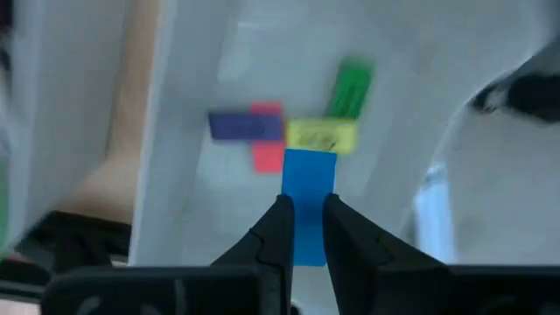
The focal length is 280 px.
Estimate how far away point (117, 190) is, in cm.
21.6
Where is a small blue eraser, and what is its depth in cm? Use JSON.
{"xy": [234, 126], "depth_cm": 19.2}
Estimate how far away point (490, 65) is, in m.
0.196
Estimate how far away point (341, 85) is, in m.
0.193
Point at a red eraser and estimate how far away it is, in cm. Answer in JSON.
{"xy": [267, 150], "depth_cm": 20.1}
